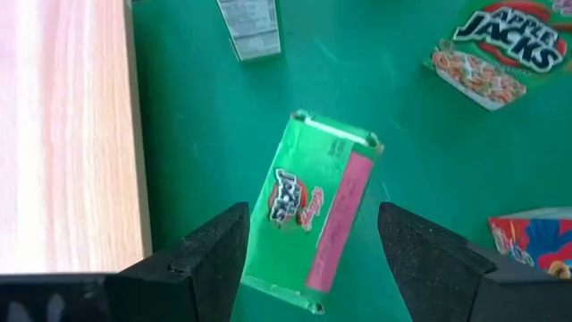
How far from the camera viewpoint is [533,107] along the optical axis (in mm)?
238

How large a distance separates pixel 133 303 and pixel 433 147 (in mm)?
244

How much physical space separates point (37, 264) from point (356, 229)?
22.8 centimetres

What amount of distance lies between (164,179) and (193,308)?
8.04 inches

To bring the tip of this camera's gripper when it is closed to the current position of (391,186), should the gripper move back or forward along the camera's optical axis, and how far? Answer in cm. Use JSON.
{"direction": "forward", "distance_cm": 12.4}

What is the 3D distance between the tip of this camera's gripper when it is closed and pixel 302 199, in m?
0.016

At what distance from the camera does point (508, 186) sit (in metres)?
0.229

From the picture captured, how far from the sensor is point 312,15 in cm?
26.2

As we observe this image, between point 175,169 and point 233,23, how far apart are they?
12.6 cm

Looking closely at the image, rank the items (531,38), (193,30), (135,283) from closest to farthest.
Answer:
1. (135,283)
2. (531,38)
3. (193,30)

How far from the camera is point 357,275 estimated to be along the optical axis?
225mm

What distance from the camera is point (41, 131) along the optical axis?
210 millimetres

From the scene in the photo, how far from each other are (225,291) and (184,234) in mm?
173

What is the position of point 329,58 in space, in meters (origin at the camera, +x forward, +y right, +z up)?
(0.254, 0.036, 0.092)

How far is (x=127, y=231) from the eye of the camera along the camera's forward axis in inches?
7.71

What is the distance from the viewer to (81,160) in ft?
0.672

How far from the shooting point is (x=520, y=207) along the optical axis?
0.742 ft

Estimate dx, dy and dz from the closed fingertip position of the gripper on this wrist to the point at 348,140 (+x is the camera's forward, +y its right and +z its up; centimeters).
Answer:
(1.4, 1.5, 2.9)

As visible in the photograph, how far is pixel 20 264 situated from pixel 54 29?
174mm

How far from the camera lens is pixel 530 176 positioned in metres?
0.229

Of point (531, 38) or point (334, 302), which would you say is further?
point (334, 302)

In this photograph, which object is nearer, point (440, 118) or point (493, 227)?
point (493, 227)

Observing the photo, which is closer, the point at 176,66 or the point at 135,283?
the point at 135,283

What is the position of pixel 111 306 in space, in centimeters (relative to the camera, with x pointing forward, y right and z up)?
(3.7, -2.3, -1.8)

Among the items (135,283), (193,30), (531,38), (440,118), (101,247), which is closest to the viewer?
(135,283)

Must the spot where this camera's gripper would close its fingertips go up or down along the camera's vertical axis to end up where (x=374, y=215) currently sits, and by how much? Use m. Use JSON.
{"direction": "down", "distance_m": 0.022}

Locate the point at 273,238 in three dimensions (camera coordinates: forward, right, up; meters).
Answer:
(0.124, -0.006, -0.032)
